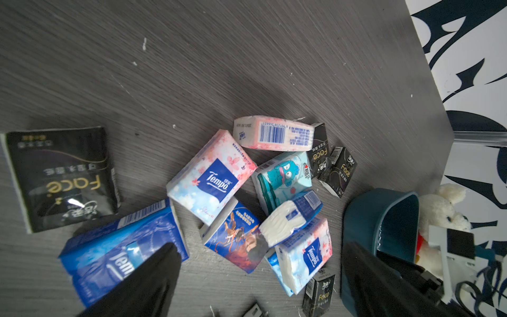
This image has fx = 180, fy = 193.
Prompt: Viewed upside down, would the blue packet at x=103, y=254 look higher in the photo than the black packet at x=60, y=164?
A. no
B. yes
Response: B

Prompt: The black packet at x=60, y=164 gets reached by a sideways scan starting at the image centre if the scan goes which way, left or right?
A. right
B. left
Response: B

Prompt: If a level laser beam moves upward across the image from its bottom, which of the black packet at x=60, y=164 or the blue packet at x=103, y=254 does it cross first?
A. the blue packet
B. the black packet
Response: A

